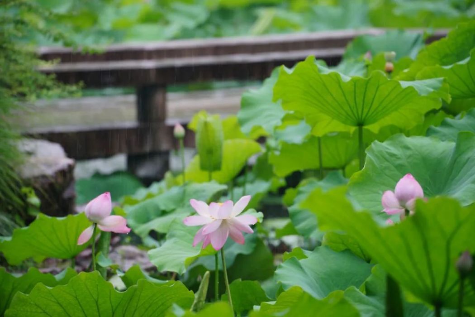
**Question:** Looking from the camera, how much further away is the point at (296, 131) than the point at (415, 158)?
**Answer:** Looks like 0.71 m.

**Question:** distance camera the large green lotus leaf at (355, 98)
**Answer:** The camera is 2.98 m from the large green lotus leaf at (355, 98).

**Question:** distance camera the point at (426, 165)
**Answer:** I'd estimate 2.77 m.

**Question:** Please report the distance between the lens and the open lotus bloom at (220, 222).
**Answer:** 2.59 m.

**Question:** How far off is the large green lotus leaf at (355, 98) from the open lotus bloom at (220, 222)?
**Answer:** Straight line: 0.63 m.

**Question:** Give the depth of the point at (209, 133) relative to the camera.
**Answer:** 3.47 m from the camera.

